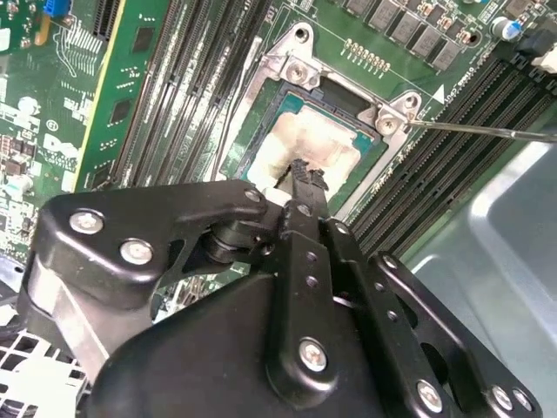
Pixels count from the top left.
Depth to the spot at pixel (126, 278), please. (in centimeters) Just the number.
6.3

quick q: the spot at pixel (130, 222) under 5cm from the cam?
no

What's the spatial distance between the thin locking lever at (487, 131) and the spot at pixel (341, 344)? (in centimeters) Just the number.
8.6

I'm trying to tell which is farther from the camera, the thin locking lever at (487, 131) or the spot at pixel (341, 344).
thin locking lever at (487, 131)

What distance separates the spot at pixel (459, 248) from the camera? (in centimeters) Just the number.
17.8

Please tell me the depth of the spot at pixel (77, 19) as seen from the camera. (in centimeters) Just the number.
13.4

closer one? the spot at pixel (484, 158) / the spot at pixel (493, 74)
spot at pixel (493, 74)

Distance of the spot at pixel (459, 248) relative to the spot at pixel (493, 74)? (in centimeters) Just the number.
8.5

